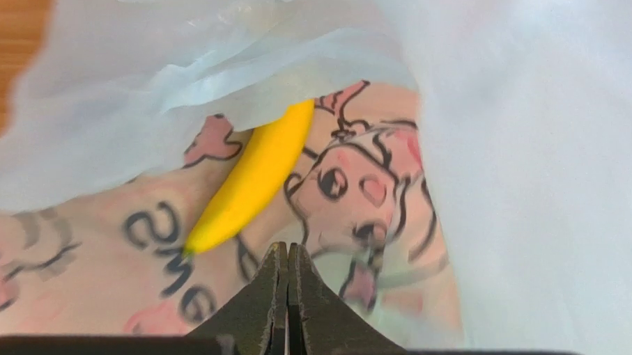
Where in the image can you see the yellow banana?
<252, 178>
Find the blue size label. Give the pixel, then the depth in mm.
I don't see the blue size label anywhere in the frame.
